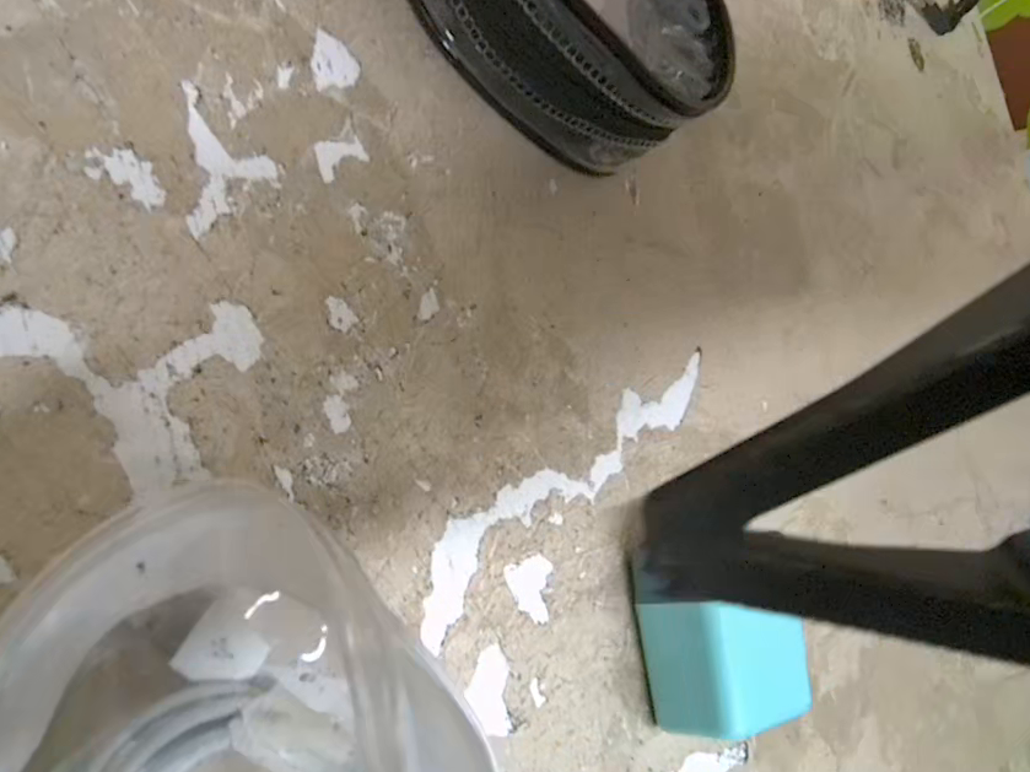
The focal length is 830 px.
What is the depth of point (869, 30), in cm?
41.5
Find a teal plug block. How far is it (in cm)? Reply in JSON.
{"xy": [720, 653], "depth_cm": 20.2}
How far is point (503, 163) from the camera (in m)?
0.229
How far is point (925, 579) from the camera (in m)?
0.128
